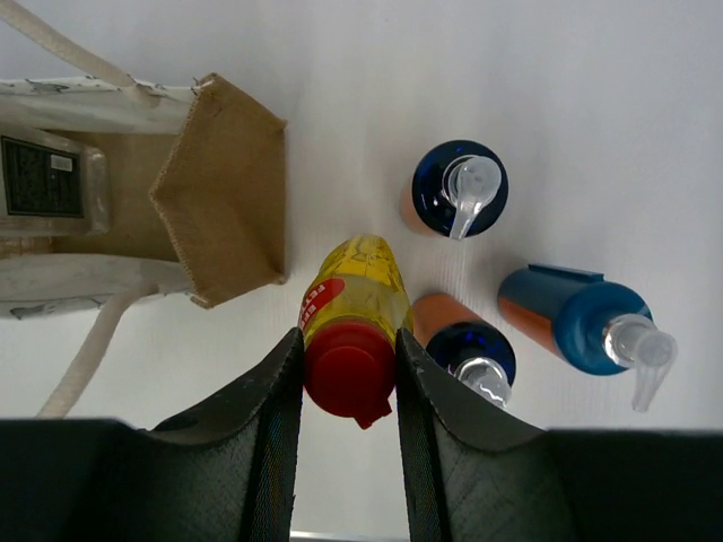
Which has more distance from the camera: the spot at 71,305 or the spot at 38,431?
spot at 71,305
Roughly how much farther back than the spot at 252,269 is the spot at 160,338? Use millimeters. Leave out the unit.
79
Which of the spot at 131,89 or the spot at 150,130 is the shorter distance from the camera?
spot at 131,89
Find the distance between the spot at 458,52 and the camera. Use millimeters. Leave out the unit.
373
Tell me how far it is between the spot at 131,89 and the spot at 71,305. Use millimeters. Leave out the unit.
124
